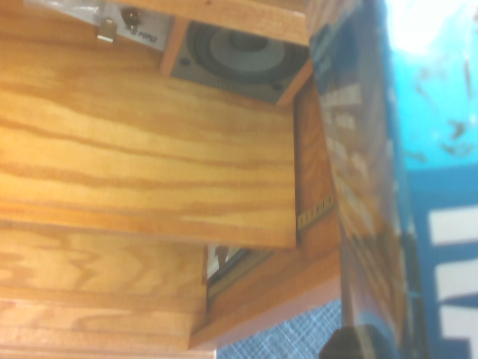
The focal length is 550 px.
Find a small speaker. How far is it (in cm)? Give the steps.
Pixel: (243, 63)
Endpoints: (179, 49), (306, 78)
Size in the image = sqrt((306 - 179)**2 + (78 - 49)**2) = 130 px
Actual size ~ 13.3 cm
Distance from the camera = focal length * actual size / size in the image = 550 * 13.3 / 130 = 56.3 cm
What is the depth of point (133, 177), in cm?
52.0
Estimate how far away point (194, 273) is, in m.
0.875
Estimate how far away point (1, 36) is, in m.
0.531
